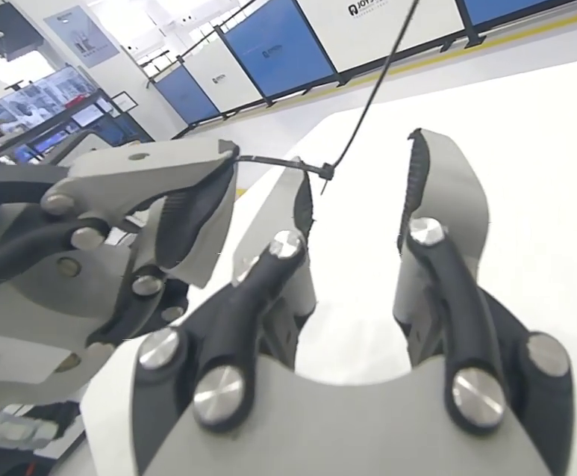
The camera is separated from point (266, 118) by 3.40 m.
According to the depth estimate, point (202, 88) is 4.43 m from the camera.
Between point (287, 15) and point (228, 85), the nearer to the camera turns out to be point (287, 15).
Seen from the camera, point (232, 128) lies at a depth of 3.88 m.
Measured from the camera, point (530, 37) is 1.51 m away.
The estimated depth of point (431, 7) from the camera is 1.95 m.
